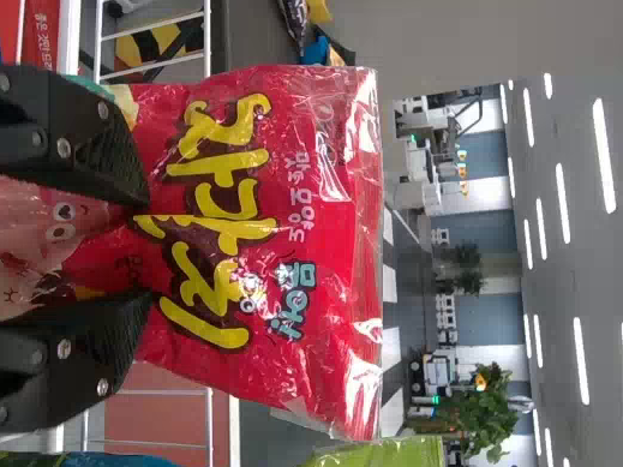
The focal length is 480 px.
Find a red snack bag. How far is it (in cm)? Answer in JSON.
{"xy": [253, 243], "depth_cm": 14.4}
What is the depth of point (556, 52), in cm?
170.1
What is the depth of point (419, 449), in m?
0.200
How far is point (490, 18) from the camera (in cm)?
153.3
